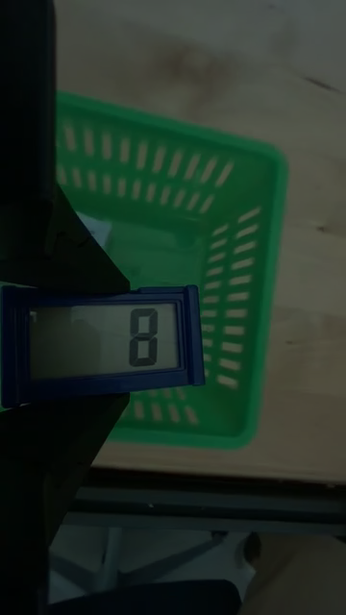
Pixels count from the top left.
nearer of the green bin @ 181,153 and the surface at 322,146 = the green bin @ 181,153
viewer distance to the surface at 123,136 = 119 millimetres
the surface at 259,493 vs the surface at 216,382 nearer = the surface at 216,382
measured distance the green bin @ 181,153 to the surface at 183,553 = 208 millimetres
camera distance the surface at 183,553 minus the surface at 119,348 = 80 millimetres
